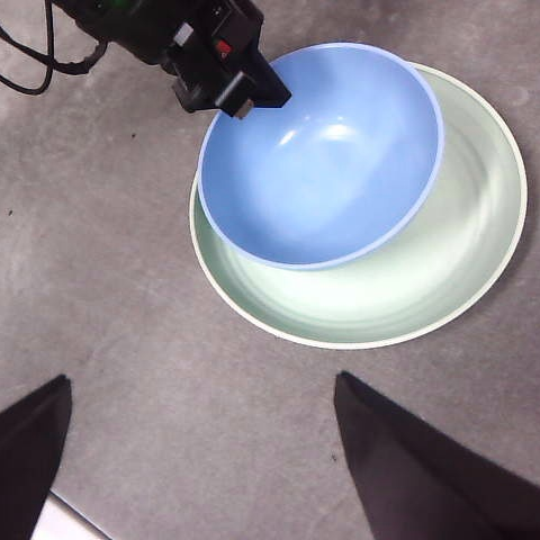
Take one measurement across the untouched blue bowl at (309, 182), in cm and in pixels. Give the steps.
Actual size: about 13.7 cm
Edges: (233, 245), (415, 71)
Size in the image = sqrt((415 - 233)^2 + (245 - 71)^2) = 252 px
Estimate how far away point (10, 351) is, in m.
0.376
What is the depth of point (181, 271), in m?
0.359
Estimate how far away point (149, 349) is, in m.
0.345
